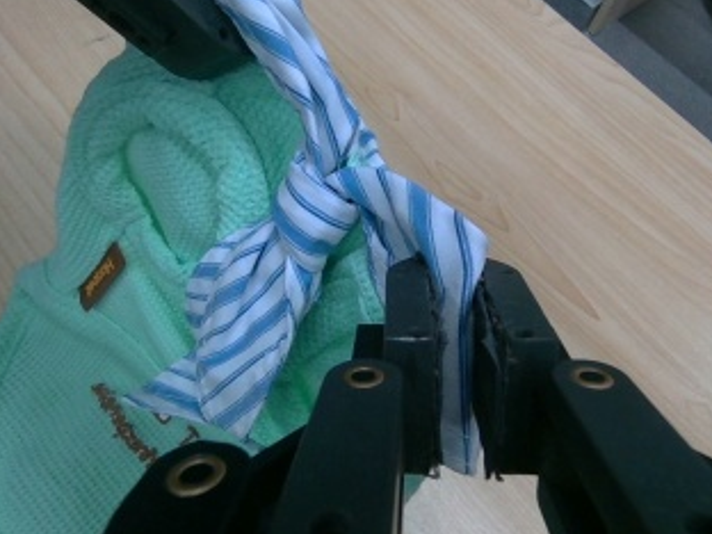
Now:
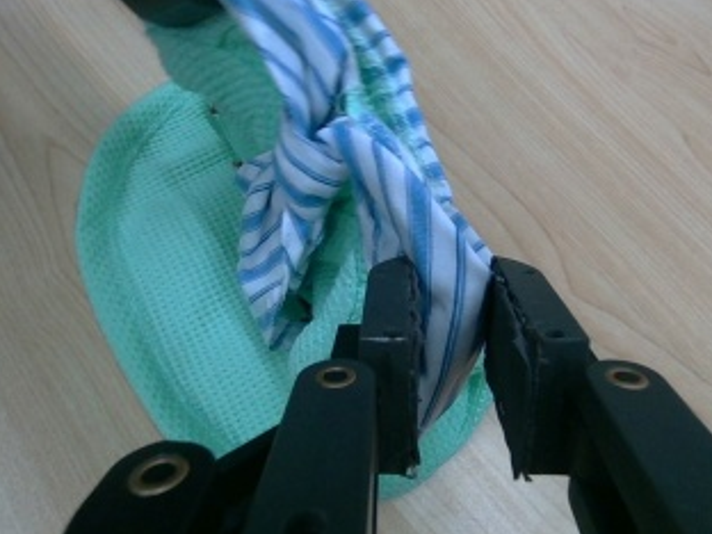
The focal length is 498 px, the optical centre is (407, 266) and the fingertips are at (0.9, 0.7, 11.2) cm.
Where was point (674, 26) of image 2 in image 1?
[482, 179]
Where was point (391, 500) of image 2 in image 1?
out of view
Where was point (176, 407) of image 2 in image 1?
out of view
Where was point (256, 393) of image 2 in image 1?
out of view
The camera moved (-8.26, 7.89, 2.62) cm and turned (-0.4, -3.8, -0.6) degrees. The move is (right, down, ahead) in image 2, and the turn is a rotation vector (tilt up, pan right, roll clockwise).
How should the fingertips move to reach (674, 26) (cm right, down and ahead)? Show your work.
Same point in image 1: (482, 179)
Lens distortion: small
With the camera's turn undone = (482, 179) rotated by (0.4, 3.8, 0.6) degrees = (517, 175)
Parallax in x = 517 − 674 = -157 px
Pixels from centre = 517 − 407 = 110 px
Depth = (focal length × move right − pixels from centre × move ahead) ÷ parallax = (498 × (-8.26) − 110 × 2.62) ÷ (-157) = (-4113.48 − 288.2) ÷ (-157) = -4401.68 ÷ (-157) = 28.0 cm
Right of the camera ≈ 15.2 cm
Down from the camera ≈ -13.7 cm
Offset = (right, down, depth) − fingertips = (15.2, -13.7, 28.0) − (0.9, 0.7, 11.2) = (14.3, -14.4, 16.8) cm
Would the fingertips close on that exact spot? no
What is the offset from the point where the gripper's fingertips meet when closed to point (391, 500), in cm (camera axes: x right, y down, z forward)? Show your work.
Same point in image 1: out of view, so can't triangulate
Depth by eye ≈ 15.3 cm
Right of the camera = (x − centre x) × depth ÷ focal length = (391 − 407) × 15.3 ÷ 498 = -0.5 cm
Down from the camera = (y − centre y) × depth ÷ focal length = (500 − 266) × 15.3 ÷ 498 = 7.2 cm
Offset = (right, down, depth) − fingertips = (-0.5, 7.2, 15.3) − (0.9, 0.7, 11.2) = (-1.4, 6.5, 4.1) cm
Would the fingertips close on that exact spot? no
